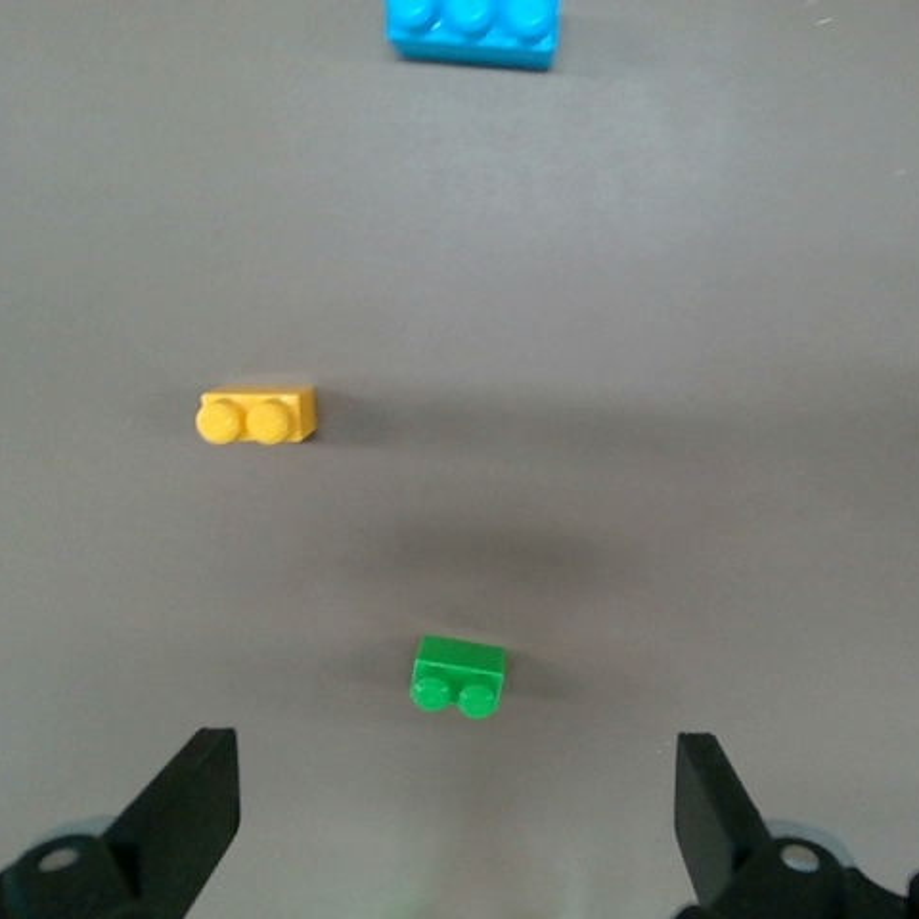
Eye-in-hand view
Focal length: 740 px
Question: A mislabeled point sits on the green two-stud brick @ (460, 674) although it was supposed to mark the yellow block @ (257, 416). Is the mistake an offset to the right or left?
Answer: right

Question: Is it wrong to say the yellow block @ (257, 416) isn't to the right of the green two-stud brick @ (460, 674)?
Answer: no

